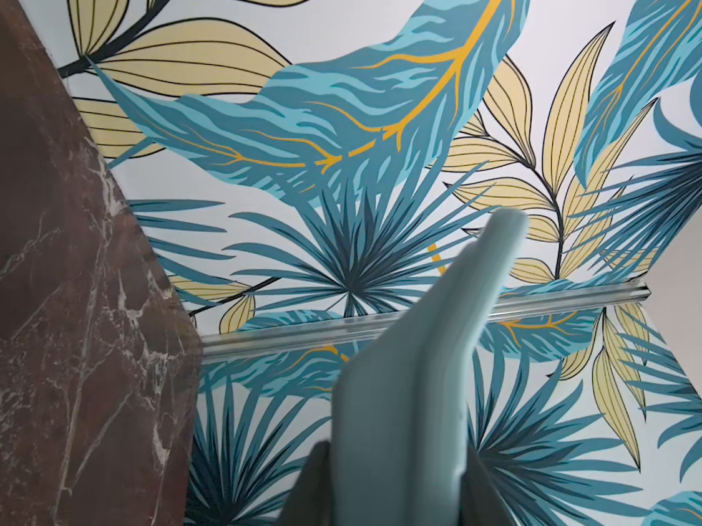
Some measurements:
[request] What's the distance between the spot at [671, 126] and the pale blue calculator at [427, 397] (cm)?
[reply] approximately 71.2 cm
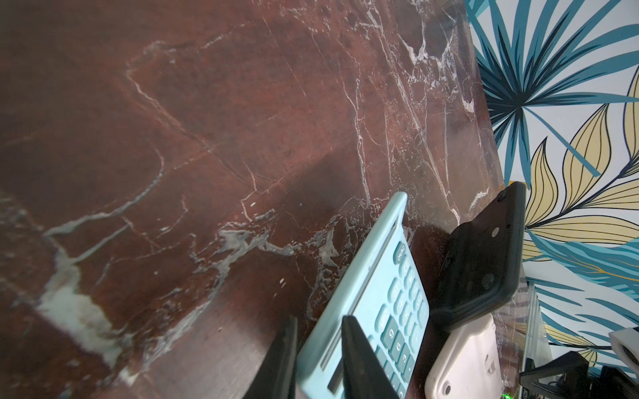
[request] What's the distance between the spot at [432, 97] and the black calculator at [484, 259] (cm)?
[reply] approximately 20.8 cm
